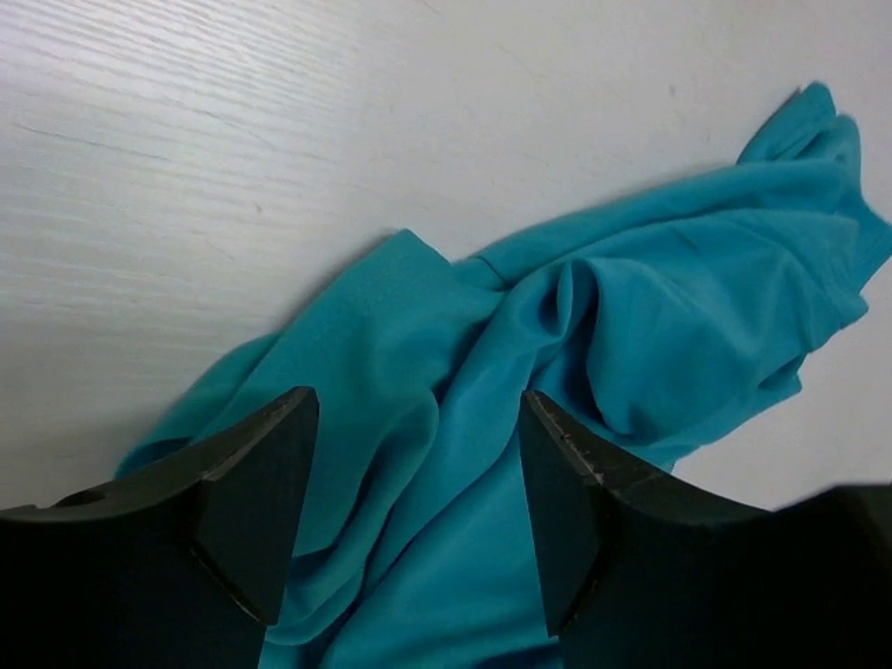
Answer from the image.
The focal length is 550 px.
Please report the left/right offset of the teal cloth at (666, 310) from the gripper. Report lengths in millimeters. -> right by 97 millimeters
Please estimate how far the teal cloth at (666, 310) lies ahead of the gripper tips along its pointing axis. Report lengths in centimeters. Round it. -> 7 centimeters
